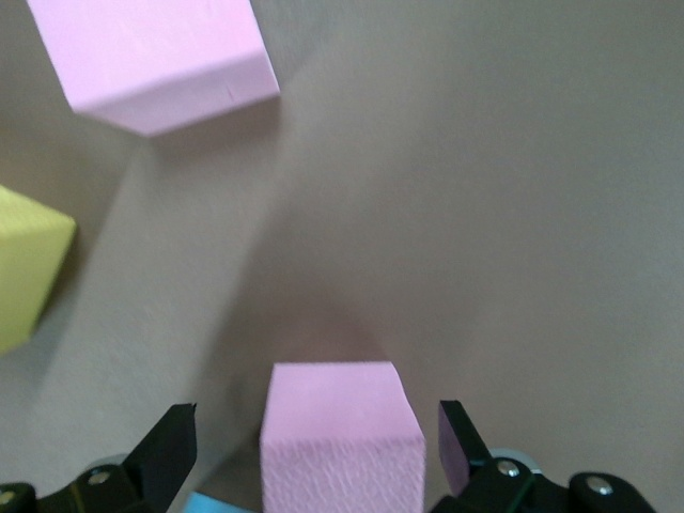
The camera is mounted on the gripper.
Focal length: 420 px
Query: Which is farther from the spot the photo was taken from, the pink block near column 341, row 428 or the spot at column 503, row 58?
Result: The spot at column 503, row 58.
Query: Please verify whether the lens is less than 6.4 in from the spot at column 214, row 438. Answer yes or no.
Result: No.
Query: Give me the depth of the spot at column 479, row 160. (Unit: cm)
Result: Approx. 19.4 cm.
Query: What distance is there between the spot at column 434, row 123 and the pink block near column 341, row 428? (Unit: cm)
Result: Approx. 13.7 cm.
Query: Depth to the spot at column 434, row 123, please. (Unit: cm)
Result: Approx. 19.0 cm.
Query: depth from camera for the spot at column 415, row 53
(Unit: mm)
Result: Approx. 184 mm.
